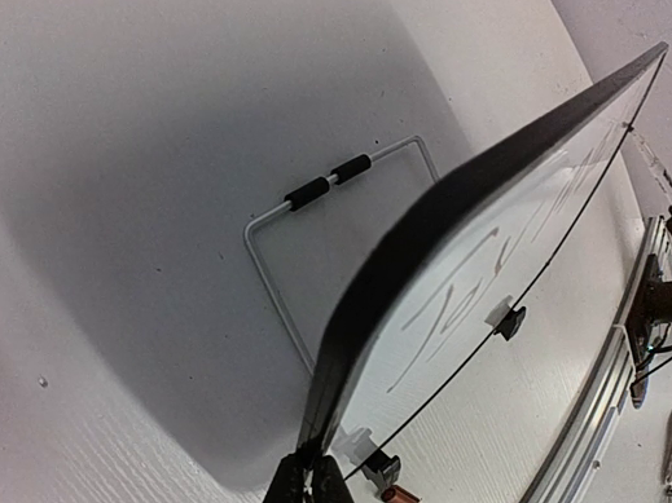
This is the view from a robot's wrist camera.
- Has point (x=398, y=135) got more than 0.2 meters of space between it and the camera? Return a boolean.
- True
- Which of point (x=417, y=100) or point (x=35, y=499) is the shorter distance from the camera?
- Point (x=35, y=499)
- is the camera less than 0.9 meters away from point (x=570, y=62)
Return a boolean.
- True
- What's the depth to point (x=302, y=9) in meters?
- 0.274 meters
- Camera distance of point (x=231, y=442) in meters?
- 0.209 meters
